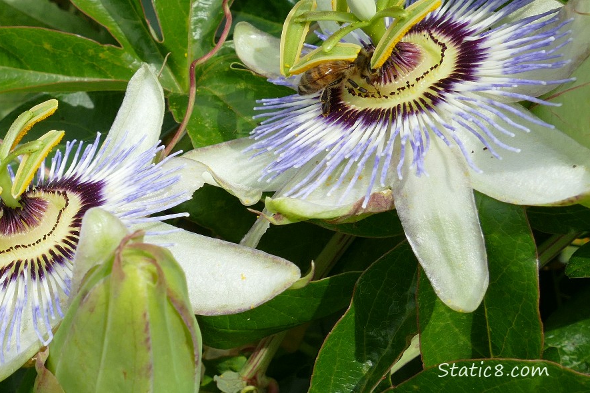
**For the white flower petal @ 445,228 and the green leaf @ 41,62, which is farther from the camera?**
green leaf

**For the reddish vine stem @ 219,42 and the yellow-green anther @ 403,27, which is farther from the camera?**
reddish vine stem

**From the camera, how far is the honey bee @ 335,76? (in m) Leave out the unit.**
0.222

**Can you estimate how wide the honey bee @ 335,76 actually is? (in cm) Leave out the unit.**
0.5

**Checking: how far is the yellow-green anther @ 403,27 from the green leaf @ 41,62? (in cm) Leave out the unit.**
8.8

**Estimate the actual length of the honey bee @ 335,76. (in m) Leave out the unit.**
0.016

